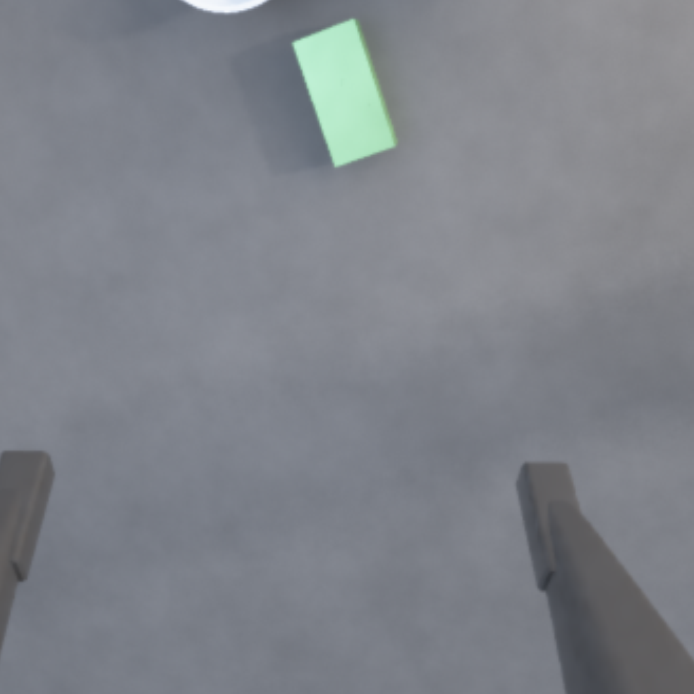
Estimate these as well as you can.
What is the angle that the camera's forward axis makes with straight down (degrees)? 20
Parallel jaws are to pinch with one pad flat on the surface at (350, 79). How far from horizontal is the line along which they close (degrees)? 90
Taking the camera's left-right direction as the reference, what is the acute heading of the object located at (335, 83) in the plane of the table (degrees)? 71
